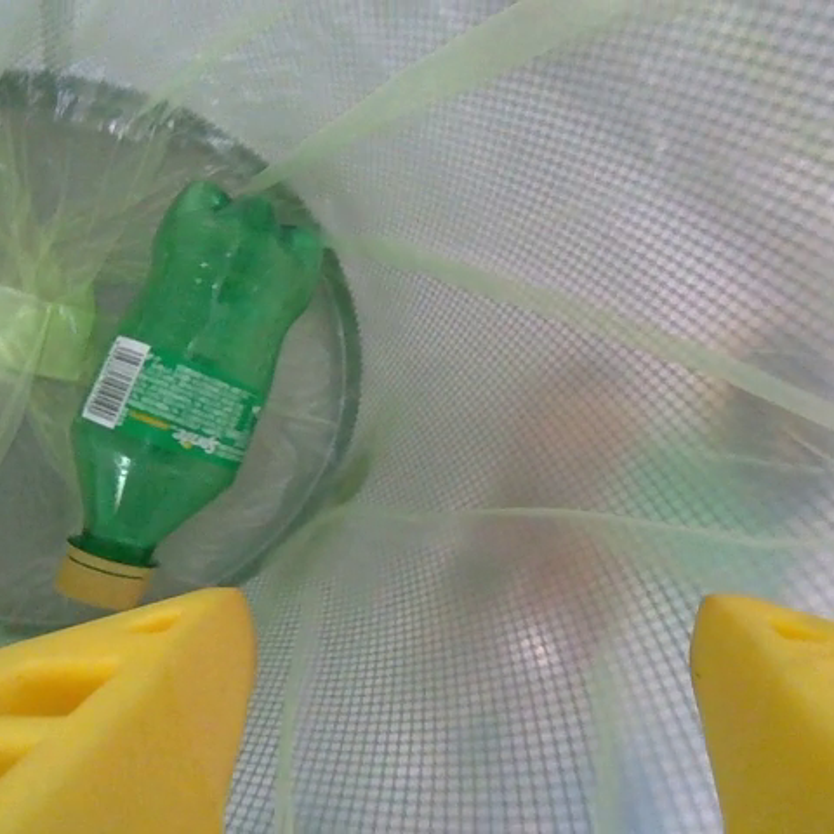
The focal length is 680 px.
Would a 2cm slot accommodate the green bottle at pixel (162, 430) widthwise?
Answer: no
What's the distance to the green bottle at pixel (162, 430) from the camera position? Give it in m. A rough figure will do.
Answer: 0.23m
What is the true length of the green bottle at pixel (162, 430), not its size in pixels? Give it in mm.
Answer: 159mm
